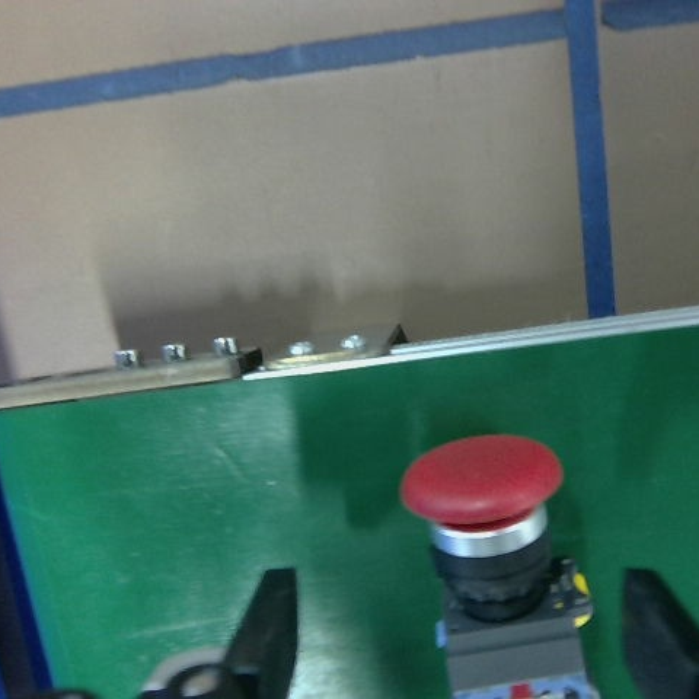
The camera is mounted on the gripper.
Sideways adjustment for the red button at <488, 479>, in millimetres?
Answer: right 6 millimetres
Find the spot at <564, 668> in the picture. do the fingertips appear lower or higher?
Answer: higher
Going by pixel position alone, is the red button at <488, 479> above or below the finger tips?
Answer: above
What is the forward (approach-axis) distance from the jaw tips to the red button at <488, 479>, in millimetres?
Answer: approximately 11 millimetres
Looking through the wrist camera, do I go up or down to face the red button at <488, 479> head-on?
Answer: up
